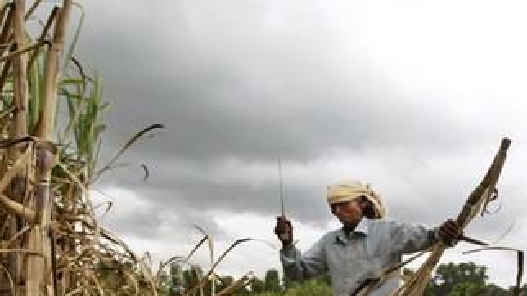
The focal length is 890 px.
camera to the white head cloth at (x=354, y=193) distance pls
about 445.4 centimeters
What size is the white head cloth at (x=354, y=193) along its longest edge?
about 29.0 centimeters
